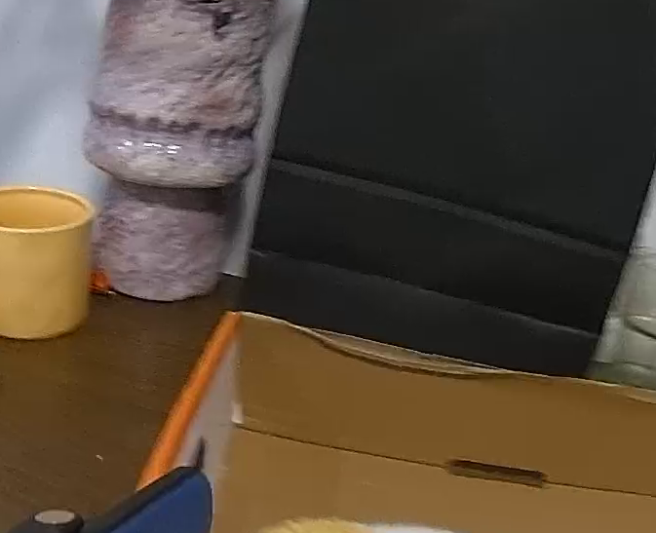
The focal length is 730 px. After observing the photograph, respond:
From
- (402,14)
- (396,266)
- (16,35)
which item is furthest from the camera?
(16,35)

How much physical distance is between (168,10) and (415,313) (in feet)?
0.869

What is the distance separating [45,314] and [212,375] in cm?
18.8

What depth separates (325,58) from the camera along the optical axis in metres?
0.459

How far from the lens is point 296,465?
0.385 m

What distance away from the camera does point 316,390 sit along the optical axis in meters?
0.396

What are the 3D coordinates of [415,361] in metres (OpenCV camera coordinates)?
(0.046, 0.051, 0.383)

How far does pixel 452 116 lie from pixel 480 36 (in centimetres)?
5.5

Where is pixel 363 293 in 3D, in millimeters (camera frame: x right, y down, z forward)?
(24, 19, 498)

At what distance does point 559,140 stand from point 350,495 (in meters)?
0.256

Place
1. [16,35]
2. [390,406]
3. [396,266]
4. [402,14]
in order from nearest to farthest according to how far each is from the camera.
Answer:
[390,406]
[402,14]
[396,266]
[16,35]

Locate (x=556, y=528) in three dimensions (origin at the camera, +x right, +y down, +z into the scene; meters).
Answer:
(0.122, 0.144, 0.365)

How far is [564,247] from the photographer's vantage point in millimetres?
462

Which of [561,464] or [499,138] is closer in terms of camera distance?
[561,464]

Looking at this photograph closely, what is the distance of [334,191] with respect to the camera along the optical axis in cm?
48.2

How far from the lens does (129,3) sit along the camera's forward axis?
46.1 cm

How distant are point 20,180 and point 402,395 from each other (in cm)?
45.5

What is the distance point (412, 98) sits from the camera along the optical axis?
0.459m

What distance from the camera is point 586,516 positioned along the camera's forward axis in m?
0.376

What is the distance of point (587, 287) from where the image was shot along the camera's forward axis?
0.466 meters

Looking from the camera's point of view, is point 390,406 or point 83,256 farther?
point 83,256

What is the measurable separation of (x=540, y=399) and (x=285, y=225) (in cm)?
20.7

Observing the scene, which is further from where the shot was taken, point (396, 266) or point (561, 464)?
point (396, 266)
